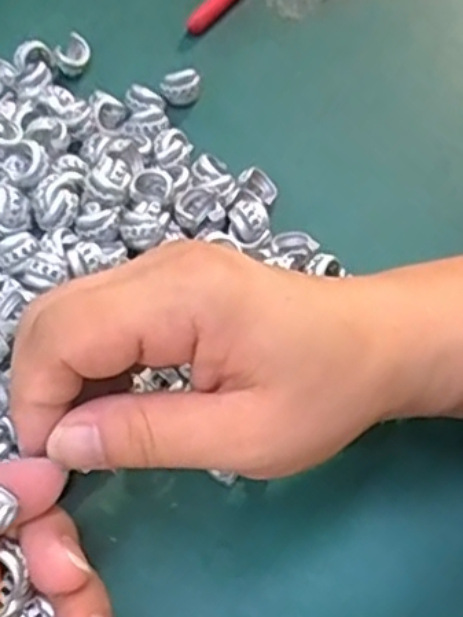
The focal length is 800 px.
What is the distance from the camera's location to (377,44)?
386 mm

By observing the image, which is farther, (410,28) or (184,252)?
(410,28)

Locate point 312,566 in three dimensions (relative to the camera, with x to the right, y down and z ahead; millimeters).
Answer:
(28, 91, 270)

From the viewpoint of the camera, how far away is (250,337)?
0.670 ft

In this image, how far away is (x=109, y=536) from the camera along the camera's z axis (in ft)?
0.91

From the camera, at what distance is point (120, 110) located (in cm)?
36.4

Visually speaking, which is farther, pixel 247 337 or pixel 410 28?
pixel 410 28

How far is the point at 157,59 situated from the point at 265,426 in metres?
0.24

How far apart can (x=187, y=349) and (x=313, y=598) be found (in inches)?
4.49

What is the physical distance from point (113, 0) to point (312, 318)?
25.6 centimetres

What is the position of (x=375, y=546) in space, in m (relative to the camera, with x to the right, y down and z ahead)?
(0.051, 0.084, 0.274)

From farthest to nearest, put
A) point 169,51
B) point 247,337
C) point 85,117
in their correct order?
point 169,51, point 85,117, point 247,337

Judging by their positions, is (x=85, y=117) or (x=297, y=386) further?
(x=85, y=117)

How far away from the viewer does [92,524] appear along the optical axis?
281 millimetres

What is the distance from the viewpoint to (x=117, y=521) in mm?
280

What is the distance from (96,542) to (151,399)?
0.09m

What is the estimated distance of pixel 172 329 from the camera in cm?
20.2

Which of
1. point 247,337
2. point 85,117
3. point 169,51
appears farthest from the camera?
point 169,51

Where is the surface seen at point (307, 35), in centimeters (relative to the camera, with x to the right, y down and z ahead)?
(3.4, -12.4, 39.3)

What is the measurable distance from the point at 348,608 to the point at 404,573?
0.077ft

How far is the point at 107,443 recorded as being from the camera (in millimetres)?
210

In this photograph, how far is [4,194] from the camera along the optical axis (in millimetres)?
323

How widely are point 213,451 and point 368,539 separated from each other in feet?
0.31
